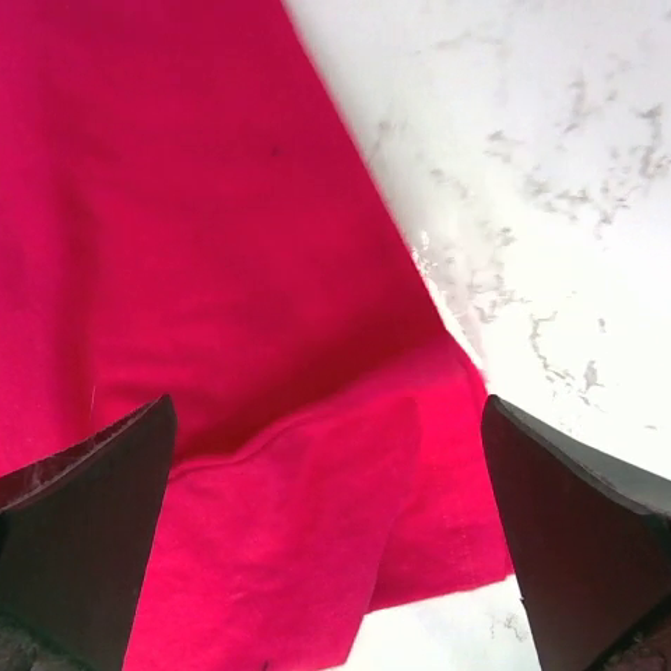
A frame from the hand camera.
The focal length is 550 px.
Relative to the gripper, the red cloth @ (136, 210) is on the left.
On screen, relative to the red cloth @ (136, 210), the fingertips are lower.
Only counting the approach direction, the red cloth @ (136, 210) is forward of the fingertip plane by 7.2 centimetres.
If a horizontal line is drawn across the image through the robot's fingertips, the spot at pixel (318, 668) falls below it.
